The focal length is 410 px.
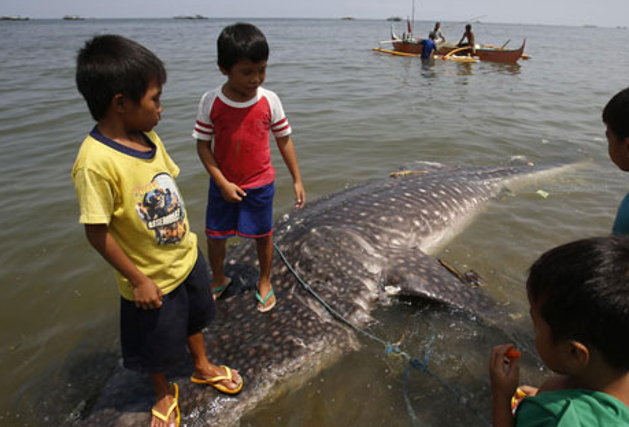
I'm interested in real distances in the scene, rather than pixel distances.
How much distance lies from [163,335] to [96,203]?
2.78 ft

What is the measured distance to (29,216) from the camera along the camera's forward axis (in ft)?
18.0

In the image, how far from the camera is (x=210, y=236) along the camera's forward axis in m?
3.37

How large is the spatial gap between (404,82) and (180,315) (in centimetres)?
1461

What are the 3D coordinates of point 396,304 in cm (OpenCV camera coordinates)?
(74, 82, 365)

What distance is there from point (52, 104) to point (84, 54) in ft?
35.7

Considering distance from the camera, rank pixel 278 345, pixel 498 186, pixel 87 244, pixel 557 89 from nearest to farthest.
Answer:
pixel 278 345, pixel 87 244, pixel 498 186, pixel 557 89

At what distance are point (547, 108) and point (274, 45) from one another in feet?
76.4

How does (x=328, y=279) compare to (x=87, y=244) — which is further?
(x=87, y=244)

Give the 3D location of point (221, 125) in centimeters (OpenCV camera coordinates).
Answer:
(-67, -64, 305)

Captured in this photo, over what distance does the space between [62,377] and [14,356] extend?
2.12 feet

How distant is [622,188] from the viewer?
614cm

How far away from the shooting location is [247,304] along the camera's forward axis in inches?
135

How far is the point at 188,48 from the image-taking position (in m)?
27.9

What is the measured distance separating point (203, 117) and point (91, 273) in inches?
97.3

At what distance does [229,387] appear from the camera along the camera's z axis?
268 centimetres

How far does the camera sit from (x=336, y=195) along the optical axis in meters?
5.10

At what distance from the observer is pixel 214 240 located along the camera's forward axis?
340 cm

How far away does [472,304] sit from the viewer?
3436 mm

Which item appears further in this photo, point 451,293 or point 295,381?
point 451,293

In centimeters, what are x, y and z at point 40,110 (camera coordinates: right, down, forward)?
(-667, -251, 1046)

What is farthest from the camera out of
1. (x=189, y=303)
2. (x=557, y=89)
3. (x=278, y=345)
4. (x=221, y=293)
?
(x=557, y=89)

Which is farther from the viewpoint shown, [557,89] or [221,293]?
[557,89]
